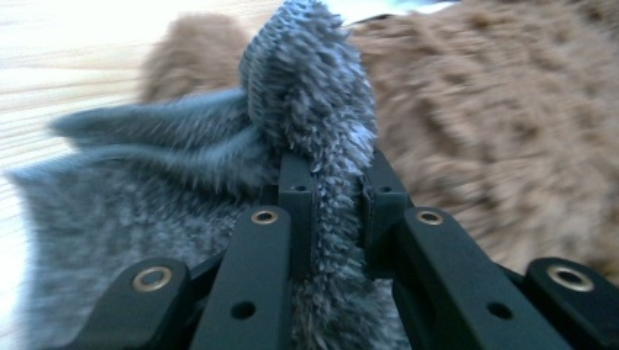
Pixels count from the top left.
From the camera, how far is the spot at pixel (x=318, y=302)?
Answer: approx. 3 in
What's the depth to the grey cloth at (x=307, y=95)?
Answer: approx. 4 in
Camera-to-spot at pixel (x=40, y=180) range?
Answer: approx. 5 in
